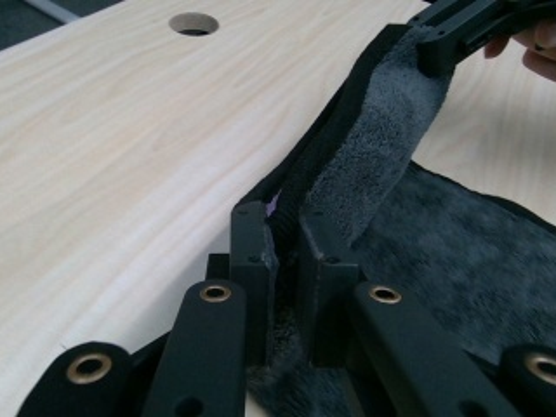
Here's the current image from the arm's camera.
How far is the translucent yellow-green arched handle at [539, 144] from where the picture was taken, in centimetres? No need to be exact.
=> I can't find the translucent yellow-green arched handle in this picture.
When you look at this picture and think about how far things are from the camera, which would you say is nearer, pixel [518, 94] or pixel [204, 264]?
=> Pixel [204, 264] is in front.
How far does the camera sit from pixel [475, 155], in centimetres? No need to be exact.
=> That's 30 centimeters.
